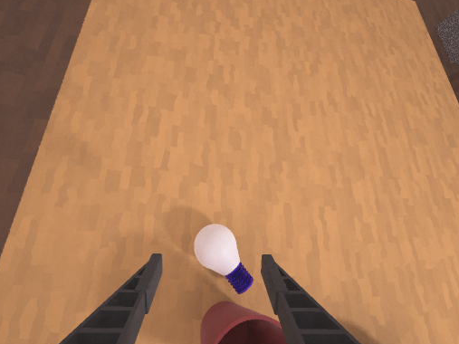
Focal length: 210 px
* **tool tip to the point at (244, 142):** 0.23 m
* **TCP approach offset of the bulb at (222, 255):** 0.08 m
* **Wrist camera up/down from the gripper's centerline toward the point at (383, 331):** Down
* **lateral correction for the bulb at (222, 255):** Right
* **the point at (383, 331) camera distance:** 0.29 m
